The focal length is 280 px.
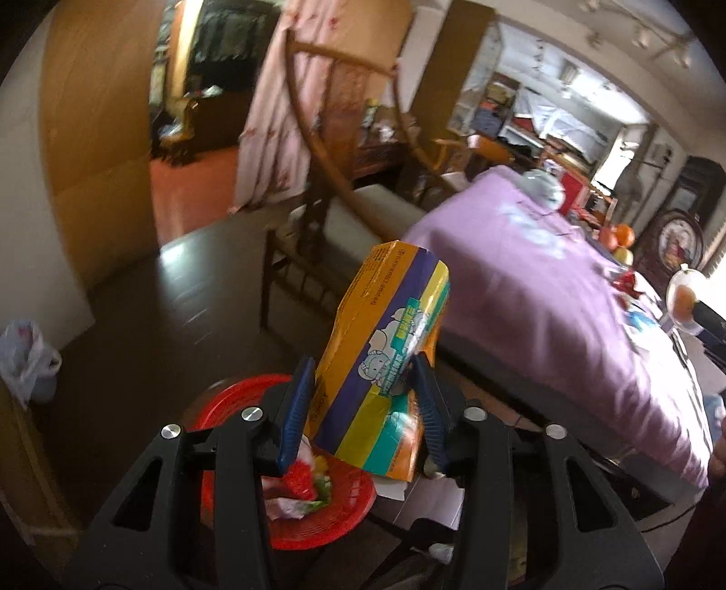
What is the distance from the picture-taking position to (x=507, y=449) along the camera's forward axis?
0.058 meters

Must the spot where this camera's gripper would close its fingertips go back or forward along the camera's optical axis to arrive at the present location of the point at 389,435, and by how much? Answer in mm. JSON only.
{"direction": "back", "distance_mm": 33}

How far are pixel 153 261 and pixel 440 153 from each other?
1.771 m

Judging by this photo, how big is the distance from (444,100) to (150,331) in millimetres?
2732

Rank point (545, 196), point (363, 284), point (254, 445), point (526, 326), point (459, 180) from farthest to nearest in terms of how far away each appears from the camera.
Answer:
1. point (459, 180)
2. point (545, 196)
3. point (526, 326)
4. point (363, 284)
5. point (254, 445)

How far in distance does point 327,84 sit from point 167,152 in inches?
105.62

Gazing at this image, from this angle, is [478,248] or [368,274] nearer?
[368,274]

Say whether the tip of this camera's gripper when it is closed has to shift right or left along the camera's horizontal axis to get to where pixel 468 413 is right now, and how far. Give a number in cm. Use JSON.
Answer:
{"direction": "right", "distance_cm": 3.1}

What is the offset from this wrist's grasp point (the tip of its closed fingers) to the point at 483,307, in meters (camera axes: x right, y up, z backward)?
(0.120, 0.018, -0.130)

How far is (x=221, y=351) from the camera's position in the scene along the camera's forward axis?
35.39 inches

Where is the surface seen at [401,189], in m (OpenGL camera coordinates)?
(0.153, 0.404, -1.055)

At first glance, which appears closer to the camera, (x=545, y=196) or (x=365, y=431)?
(x=365, y=431)

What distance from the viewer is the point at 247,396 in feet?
0.970

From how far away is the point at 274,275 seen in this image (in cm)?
82.3

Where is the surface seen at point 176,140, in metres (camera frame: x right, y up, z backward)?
(-1.935, 1.548, -2.103)

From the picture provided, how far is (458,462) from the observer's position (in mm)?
61

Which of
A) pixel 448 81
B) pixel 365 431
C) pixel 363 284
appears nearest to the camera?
pixel 365 431

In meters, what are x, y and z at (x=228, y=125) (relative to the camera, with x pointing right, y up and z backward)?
(-1.580, 1.933, -2.569)

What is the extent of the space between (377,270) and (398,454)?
0.082 metres

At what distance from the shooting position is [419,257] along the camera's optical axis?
13.1cm

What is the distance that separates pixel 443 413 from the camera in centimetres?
7.5

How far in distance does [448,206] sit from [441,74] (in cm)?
251.4

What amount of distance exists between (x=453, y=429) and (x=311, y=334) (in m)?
1.044

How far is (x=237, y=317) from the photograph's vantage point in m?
1.030

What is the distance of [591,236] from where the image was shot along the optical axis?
24.84 inches

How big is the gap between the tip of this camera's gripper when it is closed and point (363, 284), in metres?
0.038

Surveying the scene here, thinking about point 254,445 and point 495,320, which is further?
point 495,320
